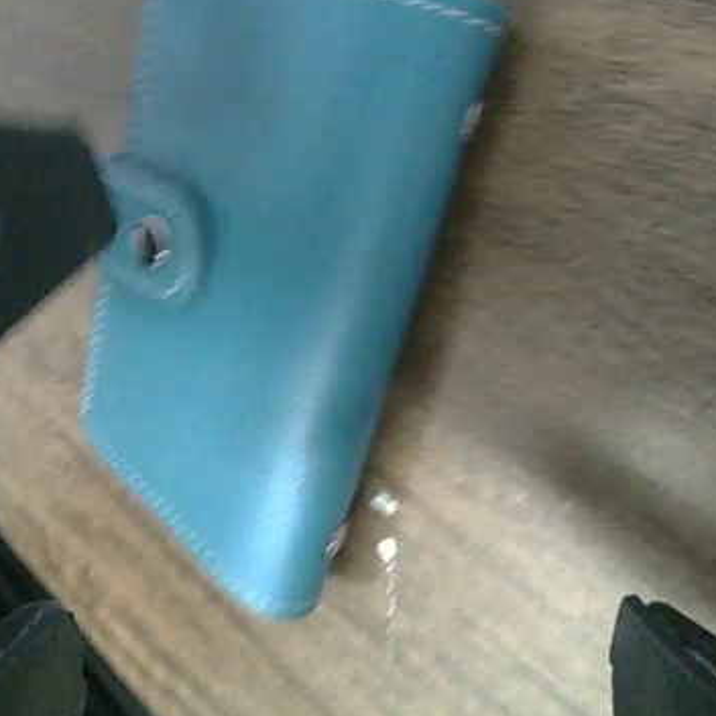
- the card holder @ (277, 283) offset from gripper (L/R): 11 mm to the left
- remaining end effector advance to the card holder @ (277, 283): 49 mm
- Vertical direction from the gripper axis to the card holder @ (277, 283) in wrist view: Up
